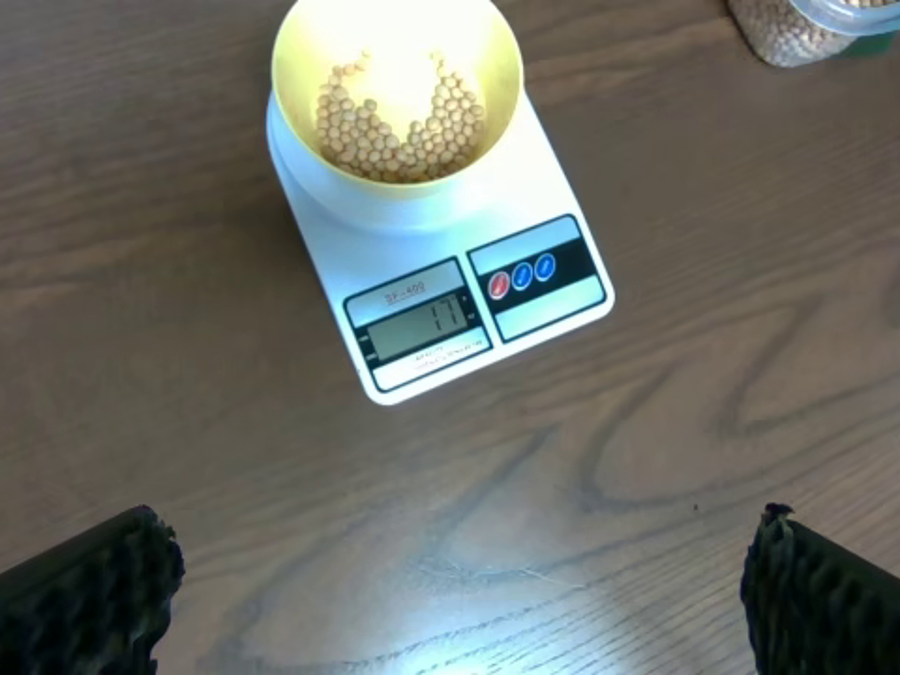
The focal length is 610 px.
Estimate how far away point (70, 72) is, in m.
0.36
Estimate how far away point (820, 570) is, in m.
0.08
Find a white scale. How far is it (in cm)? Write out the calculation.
Location: (460, 270)
Edge pixels: (312, 259), (555, 159)
Size in the image = sqrt((555 - 312)**2 + (259 - 159)**2) = 263 px
Physical size ~ 15.0 cm
Distance from the camera = focal length * physical size / size in the image = 610 * 15.0 / 263 = 34.8 cm
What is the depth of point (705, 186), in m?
0.39
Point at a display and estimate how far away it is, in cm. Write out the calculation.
Location: (435, 319)
Edge pixels: (374, 344), (459, 310)
Size in the image = sqrt((459 - 374)**2 + (344 - 310)**2) = 92 px
Physical size ~ 5.0 cm
Distance from the camera = focal length * physical size / size in the image = 610 * 5.0 / 92 = 33.2 cm
